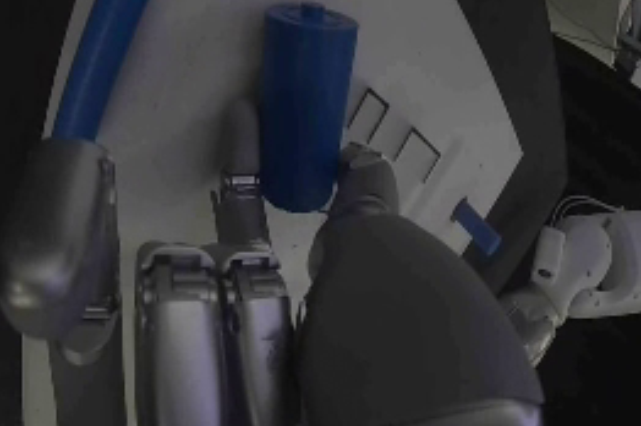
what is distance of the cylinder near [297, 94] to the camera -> 10.7 cm.
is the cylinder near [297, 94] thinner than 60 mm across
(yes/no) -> Yes.
